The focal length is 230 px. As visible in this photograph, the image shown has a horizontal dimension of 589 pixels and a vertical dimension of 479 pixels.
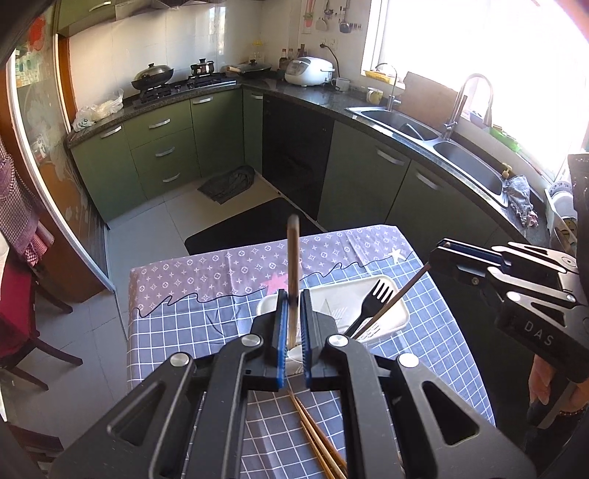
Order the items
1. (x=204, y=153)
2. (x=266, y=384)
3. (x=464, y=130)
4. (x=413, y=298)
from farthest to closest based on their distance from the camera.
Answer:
(x=204, y=153) > (x=464, y=130) > (x=413, y=298) > (x=266, y=384)

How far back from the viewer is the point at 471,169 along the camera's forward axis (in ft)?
2.55

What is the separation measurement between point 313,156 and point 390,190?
0.48m

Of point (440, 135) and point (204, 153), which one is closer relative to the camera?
point (440, 135)

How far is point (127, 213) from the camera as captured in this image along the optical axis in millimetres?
1388

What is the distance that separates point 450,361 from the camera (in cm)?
29.6

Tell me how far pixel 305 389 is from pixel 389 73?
1.61 metres

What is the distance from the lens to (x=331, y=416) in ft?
0.82

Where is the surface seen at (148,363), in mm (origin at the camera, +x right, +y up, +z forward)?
(-232, -196, 271)

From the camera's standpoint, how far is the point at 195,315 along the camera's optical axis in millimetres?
340

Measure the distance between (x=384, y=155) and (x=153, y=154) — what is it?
4.639 ft

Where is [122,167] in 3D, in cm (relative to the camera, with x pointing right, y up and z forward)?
(-114.0, 49.4, 114.7)

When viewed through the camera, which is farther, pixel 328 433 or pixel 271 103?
pixel 271 103

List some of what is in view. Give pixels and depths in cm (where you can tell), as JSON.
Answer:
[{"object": "white tray", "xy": [401, 309], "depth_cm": 20.6}, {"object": "black fork", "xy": [379, 290], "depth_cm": 23.1}, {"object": "double sink", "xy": [459, 155], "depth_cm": 81.1}, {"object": "red chair", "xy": [18, 313]}, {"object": "light wooden chopstick", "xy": [293, 258], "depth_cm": 11.0}]

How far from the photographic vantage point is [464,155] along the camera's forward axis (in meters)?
0.80

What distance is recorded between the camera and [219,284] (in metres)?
0.38

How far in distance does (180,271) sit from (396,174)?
804 mm

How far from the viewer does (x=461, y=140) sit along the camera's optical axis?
0.87 metres
